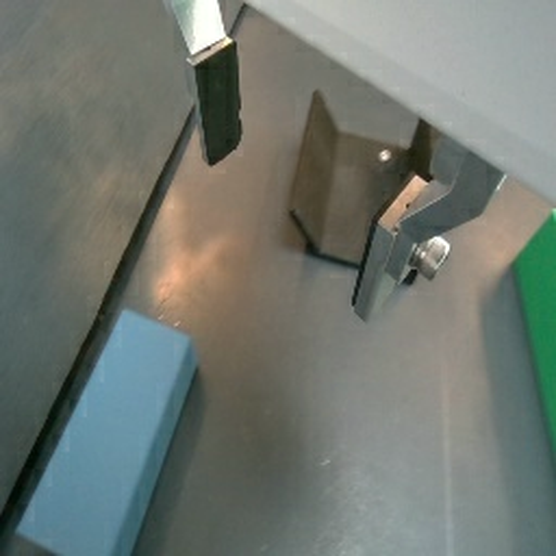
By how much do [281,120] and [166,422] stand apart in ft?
0.831

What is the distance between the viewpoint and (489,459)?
0.713 feet

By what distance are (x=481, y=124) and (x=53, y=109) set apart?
276 mm

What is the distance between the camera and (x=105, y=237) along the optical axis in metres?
0.254

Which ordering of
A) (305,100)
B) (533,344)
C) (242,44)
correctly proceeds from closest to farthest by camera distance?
(533,344) < (305,100) < (242,44)

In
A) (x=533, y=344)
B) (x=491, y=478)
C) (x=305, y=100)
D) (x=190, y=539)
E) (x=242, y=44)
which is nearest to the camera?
(x=190, y=539)

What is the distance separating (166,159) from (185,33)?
18.7 cm

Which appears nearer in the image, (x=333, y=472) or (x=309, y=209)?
(x=333, y=472)

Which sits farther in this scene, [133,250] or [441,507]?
[133,250]

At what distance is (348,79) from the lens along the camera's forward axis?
1.280 feet

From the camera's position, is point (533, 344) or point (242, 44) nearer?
point (533, 344)

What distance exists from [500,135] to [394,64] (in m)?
0.023

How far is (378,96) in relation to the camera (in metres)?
0.378

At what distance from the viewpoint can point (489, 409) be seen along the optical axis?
23.1 cm

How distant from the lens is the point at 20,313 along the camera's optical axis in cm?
20.8

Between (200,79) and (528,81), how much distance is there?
11.6 centimetres

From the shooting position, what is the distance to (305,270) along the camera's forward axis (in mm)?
275

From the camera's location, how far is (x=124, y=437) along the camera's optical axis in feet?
0.607

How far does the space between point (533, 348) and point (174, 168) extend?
31.6cm

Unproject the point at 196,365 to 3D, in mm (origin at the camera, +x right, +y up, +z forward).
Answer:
(-52, -46, 235)

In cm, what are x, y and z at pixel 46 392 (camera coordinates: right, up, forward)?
(-14.1, -5.4, 21.0)

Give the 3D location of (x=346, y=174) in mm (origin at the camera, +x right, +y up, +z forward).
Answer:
(69, 71, 313)

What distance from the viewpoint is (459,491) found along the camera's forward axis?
0.208 meters
